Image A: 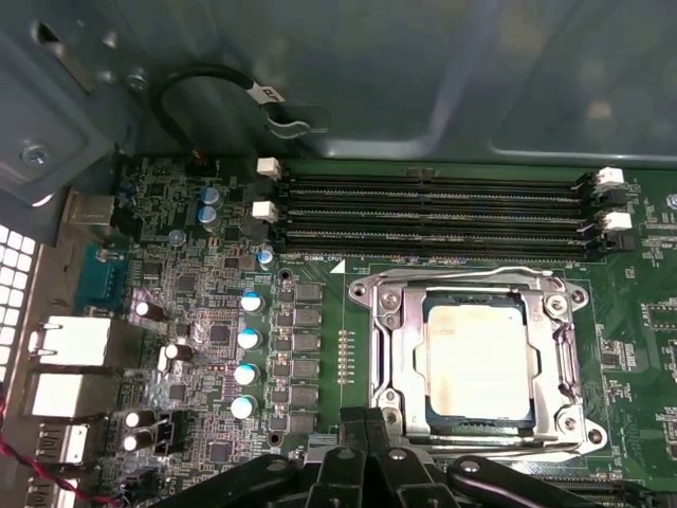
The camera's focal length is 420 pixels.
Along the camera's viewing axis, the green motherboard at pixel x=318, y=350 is 17.1 cm out.
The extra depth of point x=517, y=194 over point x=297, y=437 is 2.6 cm.
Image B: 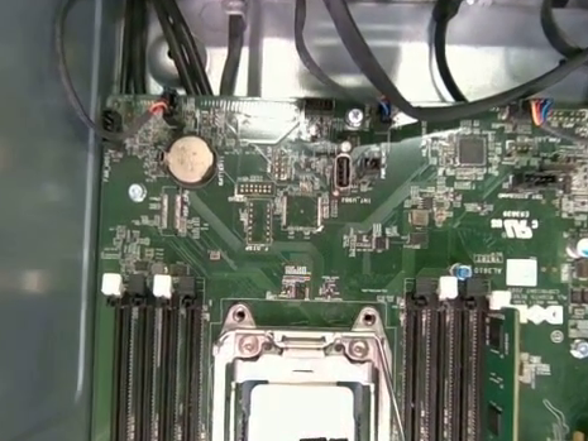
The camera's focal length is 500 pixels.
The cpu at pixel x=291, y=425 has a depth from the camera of 20.1 cm.
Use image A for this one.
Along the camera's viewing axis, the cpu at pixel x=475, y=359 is 16.5 cm out.
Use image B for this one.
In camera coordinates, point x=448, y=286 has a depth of 19.7 cm.
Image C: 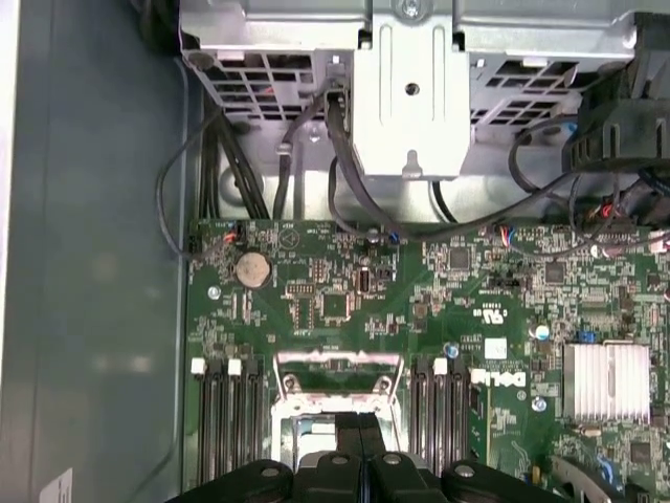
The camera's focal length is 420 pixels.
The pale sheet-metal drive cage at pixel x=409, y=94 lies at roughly 17.3 cm from the camera.
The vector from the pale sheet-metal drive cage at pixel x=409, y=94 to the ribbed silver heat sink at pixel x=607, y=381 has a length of 20.0 cm.
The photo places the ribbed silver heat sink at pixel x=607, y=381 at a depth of 23.8 cm.
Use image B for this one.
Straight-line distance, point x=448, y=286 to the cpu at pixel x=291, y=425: 8.5 cm.
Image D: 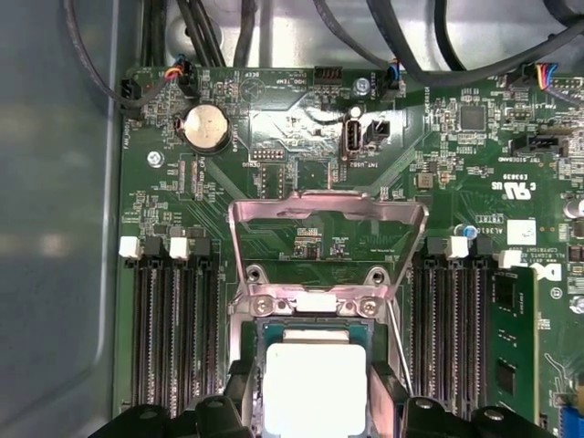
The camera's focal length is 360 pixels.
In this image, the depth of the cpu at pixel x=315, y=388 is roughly 14.6 cm.
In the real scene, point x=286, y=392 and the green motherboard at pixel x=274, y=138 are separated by 11.0 cm, point to point.
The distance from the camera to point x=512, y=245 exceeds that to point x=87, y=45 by 2.2 cm.
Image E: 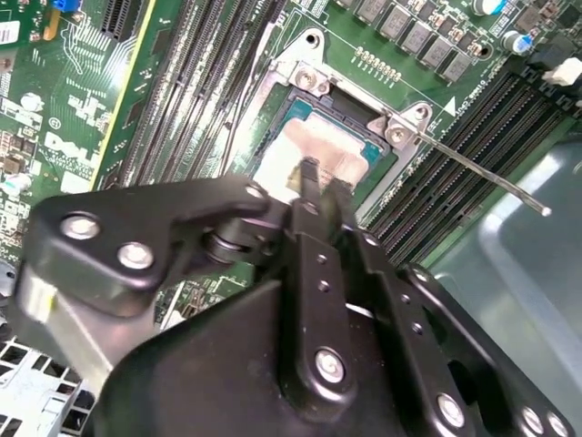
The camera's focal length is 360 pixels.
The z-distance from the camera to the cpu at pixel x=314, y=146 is 15.6 cm.
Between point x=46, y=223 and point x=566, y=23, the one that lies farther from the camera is point x=566, y=23.
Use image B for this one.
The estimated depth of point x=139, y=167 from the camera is 22.2 cm.
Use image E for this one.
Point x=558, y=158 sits 16.4 cm from the camera.
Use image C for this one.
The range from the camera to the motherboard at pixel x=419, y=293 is 24.8 cm.
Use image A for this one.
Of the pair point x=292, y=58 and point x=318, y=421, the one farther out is point x=318, y=421.
